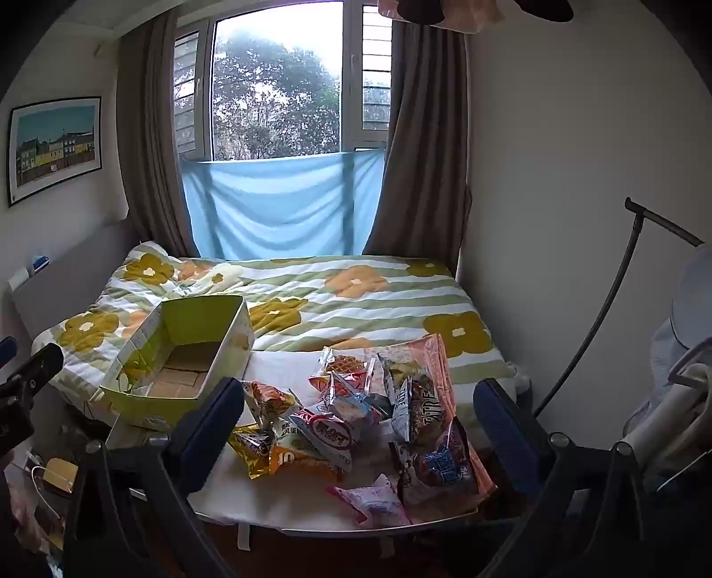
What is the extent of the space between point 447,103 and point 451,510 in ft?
5.310

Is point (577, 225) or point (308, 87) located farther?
point (308, 87)

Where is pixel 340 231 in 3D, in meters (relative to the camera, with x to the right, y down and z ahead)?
(-0.107, -0.455, 1.699)

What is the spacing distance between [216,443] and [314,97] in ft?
5.792

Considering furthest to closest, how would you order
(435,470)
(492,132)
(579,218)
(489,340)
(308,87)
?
(308,87), (492,132), (489,340), (579,218), (435,470)

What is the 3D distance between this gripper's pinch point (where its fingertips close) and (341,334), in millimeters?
817

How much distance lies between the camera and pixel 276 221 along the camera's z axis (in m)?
1.627

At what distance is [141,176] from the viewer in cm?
114.3

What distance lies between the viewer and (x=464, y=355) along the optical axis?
0.831 meters

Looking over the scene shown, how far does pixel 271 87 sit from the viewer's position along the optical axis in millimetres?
1206

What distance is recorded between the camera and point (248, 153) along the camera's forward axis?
1408mm

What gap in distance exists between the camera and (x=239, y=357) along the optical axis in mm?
503

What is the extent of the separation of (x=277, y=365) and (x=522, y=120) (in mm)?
1198

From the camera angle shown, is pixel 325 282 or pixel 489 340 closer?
pixel 489 340

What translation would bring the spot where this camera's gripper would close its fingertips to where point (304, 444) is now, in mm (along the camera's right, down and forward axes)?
(-76, 162, 215)

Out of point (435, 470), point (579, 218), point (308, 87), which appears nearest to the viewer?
point (435, 470)

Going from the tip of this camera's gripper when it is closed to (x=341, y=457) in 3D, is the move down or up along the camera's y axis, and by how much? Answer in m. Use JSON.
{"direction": "down", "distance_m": 0.181}

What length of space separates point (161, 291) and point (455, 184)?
5.382 feet

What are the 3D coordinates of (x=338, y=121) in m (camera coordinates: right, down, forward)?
(-0.112, -1.093, 1.375)

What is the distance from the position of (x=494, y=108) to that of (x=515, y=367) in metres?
1.155

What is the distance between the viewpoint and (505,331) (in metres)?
1.040

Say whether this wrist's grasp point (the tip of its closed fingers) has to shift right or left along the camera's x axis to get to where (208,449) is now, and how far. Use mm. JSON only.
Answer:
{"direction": "left", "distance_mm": 54}

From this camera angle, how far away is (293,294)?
46.92 inches

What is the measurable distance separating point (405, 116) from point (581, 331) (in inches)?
48.51

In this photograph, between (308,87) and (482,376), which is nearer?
(482,376)

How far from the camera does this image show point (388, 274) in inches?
51.94

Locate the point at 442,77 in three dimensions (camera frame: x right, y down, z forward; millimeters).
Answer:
(460, -1213, 1034)
